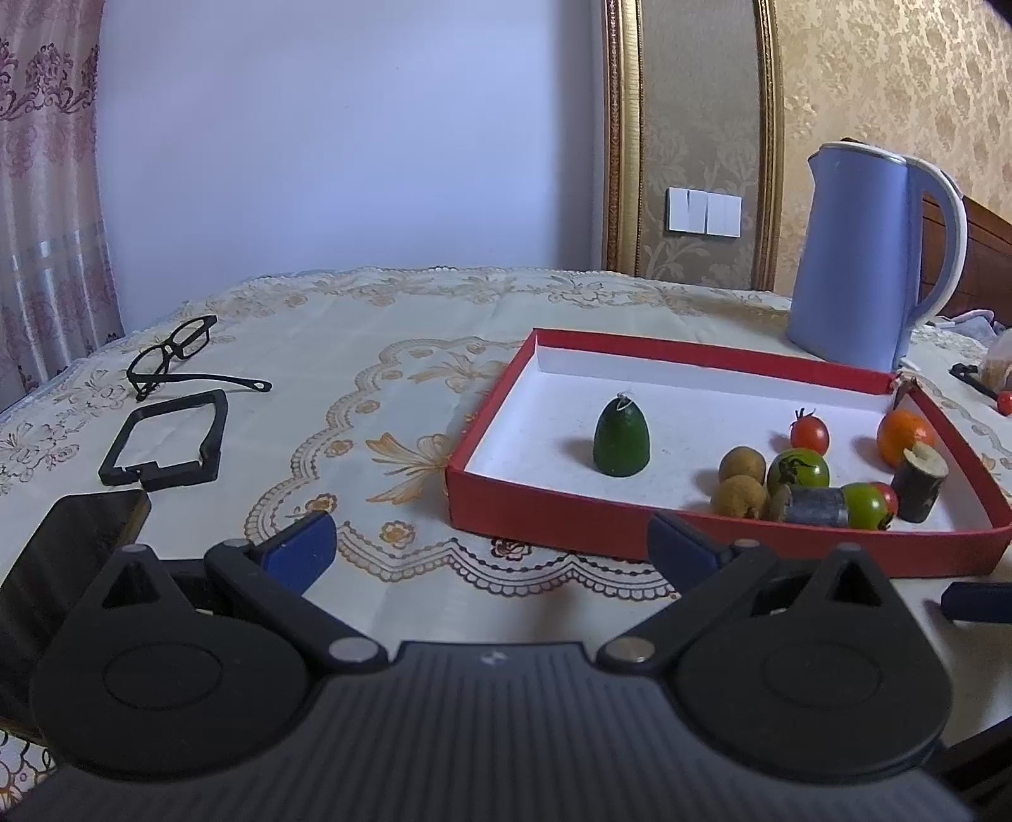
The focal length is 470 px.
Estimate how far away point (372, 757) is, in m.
0.040
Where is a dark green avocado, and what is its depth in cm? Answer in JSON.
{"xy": [622, 442], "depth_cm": 23.3}
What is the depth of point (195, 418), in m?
0.300
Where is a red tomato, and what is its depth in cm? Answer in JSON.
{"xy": [810, 433], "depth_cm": 23.6}
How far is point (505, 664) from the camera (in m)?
0.058
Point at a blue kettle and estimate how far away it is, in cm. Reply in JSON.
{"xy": [867, 253], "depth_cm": 33.2}
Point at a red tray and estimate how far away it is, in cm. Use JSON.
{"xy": [570, 518], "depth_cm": 18.4}
